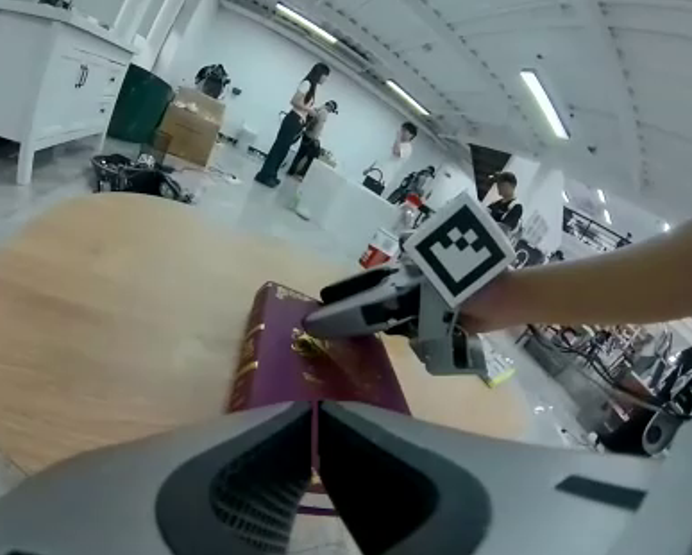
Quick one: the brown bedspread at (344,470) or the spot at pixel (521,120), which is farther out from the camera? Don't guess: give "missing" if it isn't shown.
missing
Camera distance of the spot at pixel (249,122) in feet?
It's 15.4 ft away.
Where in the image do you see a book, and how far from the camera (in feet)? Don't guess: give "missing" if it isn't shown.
(285,362), 0.7 ft
